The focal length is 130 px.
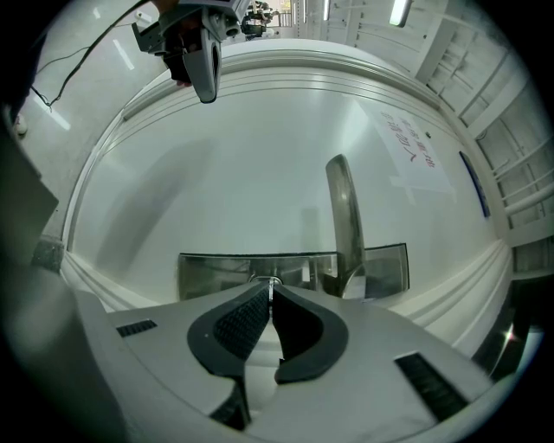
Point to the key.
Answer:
(272, 279)

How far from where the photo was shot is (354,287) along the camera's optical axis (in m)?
0.09

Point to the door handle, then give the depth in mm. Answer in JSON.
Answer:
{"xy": [344, 217], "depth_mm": 105}

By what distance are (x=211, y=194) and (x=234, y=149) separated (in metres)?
0.10

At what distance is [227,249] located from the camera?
0.545ft

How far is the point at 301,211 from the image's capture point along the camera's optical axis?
0.577 feet

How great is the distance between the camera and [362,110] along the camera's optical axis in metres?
0.25

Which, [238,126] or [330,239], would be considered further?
[238,126]

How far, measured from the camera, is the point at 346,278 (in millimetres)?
94

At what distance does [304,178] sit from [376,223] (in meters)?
0.13

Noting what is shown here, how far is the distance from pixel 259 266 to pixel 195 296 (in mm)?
99

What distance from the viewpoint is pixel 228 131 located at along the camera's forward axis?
9.25 inches

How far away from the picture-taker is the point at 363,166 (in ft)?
0.63

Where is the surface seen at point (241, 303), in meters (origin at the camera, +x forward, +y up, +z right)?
(0.066, -0.047, -0.019)

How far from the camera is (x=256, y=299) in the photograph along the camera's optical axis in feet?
0.26

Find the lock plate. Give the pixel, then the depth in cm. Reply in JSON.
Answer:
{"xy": [216, 272], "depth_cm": 15.3}

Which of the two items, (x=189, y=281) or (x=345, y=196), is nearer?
(x=345, y=196)

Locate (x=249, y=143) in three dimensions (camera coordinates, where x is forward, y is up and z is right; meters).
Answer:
(0.220, 0.144, -0.049)

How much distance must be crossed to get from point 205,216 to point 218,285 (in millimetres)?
101

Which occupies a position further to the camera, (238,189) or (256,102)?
(256,102)
